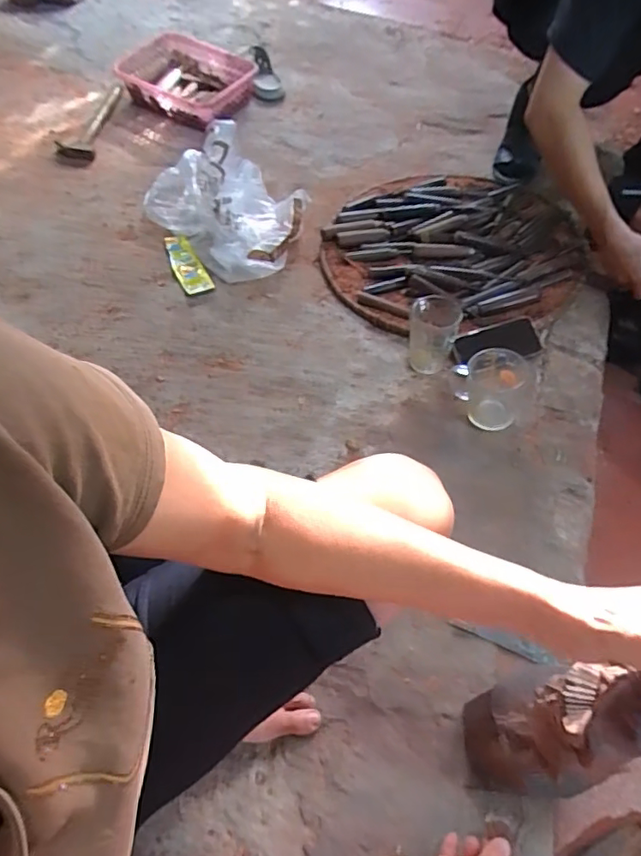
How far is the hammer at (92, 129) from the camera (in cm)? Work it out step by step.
Opposite edges: (56, 153), (123, 89)
Real size across the line of sight ≈ 20.5 cm
Size in the image = √((123 − 56)² + (153 − 89)²) = 93 px
Focal length ≈ 540 px
Depth = focal length × real size / size in the image = 540 × 20.5 / 93 = 119.0 cm
